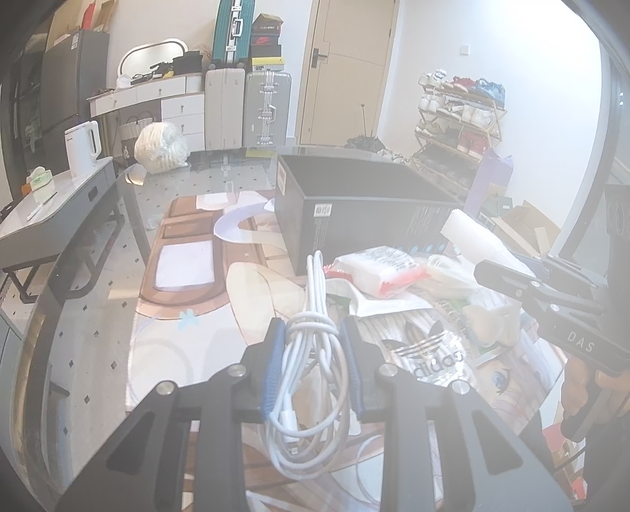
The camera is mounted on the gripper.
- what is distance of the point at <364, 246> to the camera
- 21.0 cm
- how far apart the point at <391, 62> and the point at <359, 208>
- 280.4 cm
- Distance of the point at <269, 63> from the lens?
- 137.9 cm
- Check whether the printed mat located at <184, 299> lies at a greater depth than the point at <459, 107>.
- no
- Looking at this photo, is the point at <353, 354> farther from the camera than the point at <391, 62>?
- no
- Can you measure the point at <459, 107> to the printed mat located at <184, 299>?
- 181.0 cm
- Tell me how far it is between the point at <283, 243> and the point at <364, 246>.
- 8.5 cm
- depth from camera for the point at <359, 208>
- 18.2 cm
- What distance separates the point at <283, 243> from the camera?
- 24.8 cm
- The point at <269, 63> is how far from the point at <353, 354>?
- 206.4 cm
